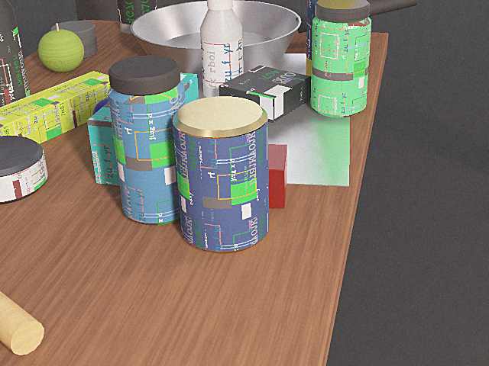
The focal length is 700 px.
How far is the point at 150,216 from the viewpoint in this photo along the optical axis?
0.593 metres

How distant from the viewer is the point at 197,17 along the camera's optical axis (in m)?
1.080

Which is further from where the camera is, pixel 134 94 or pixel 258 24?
pixel 258 24

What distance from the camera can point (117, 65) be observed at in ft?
1.846

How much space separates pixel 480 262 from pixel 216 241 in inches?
59.82

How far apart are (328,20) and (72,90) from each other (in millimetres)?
295

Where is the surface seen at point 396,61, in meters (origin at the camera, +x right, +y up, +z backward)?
(0.728, 0.585, -3.347)

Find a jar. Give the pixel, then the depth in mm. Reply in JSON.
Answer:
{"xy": [146, 136], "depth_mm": 556}

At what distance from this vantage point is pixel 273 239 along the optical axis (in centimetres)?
58.1

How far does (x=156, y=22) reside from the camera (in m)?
1.041

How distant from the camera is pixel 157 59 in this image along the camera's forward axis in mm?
575

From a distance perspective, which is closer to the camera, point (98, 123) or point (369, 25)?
point (98, 123)

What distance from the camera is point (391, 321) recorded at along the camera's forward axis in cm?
170.7

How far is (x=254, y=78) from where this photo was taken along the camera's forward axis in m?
0.823

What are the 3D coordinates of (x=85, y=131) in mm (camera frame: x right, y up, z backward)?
(-178, 58, -780)

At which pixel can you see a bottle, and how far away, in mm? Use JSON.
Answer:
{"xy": [220, 46], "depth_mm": 813}

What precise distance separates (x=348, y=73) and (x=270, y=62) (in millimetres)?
206

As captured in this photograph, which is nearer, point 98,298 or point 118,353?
point 118,353

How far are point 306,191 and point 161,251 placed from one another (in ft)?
0.515
